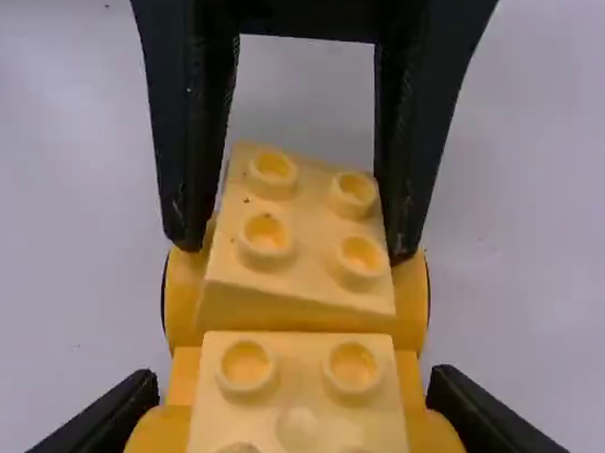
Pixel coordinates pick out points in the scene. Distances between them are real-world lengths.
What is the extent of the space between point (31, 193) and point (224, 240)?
0.368ft

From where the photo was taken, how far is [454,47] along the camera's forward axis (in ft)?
0.243

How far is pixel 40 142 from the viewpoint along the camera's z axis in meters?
0.169

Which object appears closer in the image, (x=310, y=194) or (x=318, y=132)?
(x=310, y=194)

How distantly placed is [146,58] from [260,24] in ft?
0.211

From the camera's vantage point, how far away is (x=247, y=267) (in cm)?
7.3

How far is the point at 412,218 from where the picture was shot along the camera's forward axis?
79 mm

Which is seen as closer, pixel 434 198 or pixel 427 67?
pixel 427 67

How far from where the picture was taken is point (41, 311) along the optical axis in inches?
4.67

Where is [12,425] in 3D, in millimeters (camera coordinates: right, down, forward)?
(-69, 47, 98)

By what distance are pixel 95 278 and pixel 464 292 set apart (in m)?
0.109

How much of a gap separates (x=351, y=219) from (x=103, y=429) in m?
0.056

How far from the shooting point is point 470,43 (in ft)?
0.243

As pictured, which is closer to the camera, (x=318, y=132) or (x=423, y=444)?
(x=423, y=444)

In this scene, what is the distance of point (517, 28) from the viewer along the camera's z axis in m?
0.246

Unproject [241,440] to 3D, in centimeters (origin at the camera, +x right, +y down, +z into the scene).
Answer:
(-0.9, 3.1, 6.1)

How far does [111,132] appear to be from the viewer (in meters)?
0.174

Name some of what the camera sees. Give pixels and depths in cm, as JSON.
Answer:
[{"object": "brick", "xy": [303, 231], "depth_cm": 7.9}]
